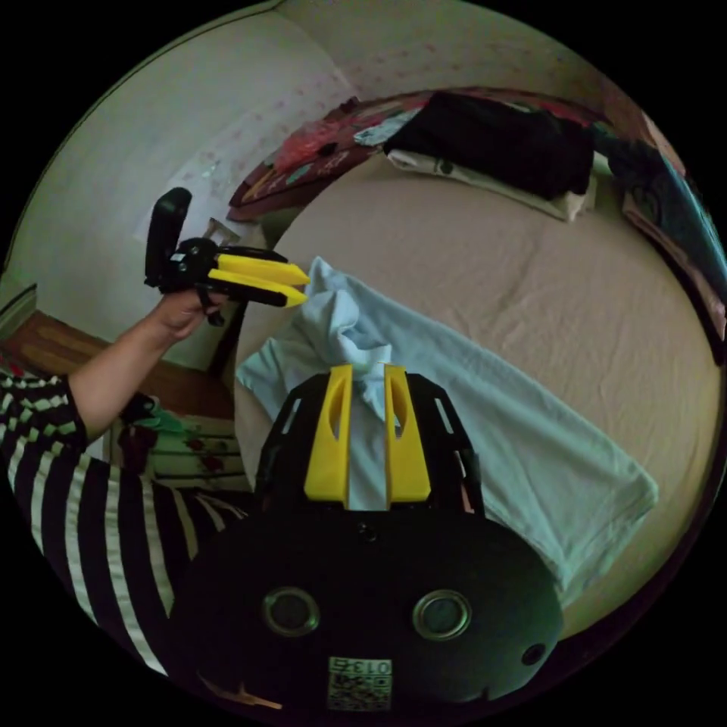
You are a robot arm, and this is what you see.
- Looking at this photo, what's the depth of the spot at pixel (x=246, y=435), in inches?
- Approx. 12.3 inches
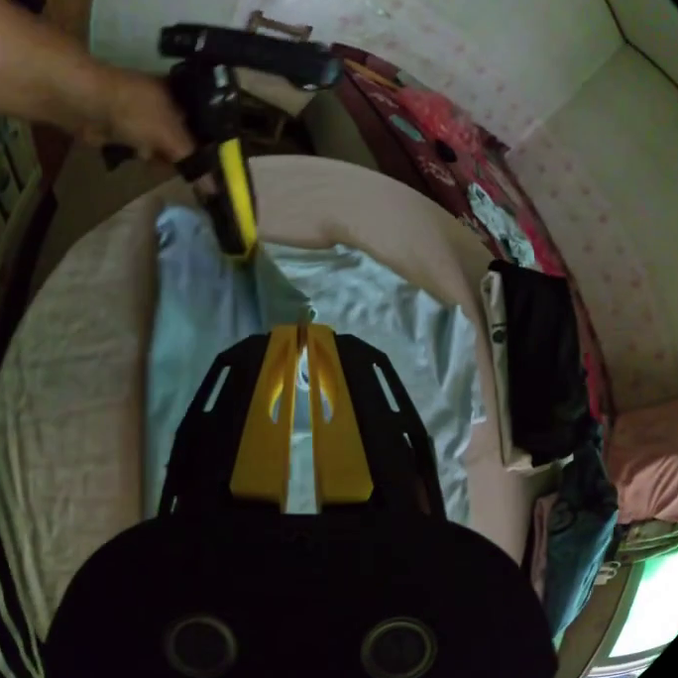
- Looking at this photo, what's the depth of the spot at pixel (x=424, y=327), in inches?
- Approx. 13.7 inches
